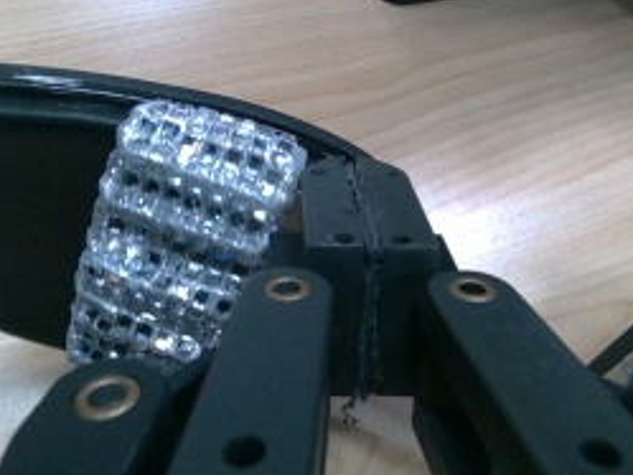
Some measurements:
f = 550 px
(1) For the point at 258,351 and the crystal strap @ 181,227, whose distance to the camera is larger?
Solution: The crystal strap @ 181,227
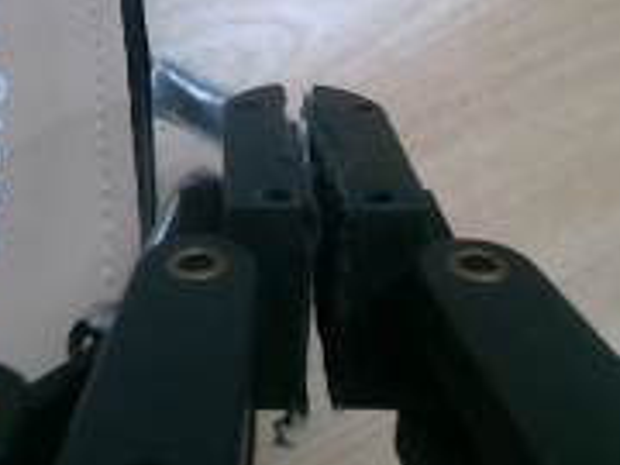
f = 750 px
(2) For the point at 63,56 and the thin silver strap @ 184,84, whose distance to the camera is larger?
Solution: The thin silver strap @ 184,84
